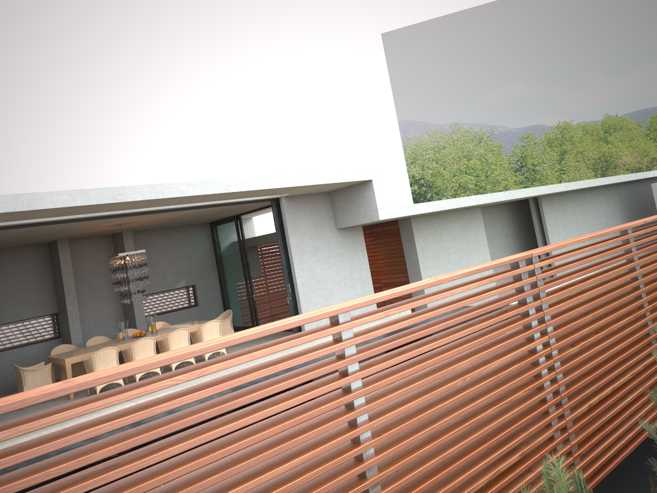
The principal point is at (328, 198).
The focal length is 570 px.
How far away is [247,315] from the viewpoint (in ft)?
51.9

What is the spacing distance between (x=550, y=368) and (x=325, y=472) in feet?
7.26

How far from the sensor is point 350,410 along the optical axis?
285 cm

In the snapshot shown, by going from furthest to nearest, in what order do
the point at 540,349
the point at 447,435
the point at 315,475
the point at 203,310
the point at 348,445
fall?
the point at 203,310, the point at 540,349, the point at 447,435, the point at 348,445, the point at 315,475

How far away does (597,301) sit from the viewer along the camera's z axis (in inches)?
181

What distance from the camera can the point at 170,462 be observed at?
230 centimetres

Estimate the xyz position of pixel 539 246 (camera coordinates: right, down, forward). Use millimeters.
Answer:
(7544, 1715, 20294)

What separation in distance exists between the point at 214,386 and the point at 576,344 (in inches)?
123

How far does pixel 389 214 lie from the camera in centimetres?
1280

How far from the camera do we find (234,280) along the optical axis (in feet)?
53.1

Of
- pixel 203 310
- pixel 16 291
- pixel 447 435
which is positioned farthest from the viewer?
pixel 203 310

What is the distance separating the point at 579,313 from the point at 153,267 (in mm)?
12958

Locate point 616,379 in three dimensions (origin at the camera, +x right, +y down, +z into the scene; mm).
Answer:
(2386, 1493, 4702)

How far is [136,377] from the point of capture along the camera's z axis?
10808 millimetres

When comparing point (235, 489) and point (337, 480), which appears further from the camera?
point (337, 480)

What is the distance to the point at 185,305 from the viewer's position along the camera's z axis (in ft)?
53.1

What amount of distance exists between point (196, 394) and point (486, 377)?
2051mm

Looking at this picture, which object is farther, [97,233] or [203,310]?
[203,310]

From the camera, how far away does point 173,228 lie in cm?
1617

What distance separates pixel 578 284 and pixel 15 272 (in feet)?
42.7

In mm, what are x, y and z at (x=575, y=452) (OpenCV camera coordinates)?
(1768, 1819, 4062)

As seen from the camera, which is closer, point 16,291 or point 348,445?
point 348,445

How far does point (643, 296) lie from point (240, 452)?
4.32 metres
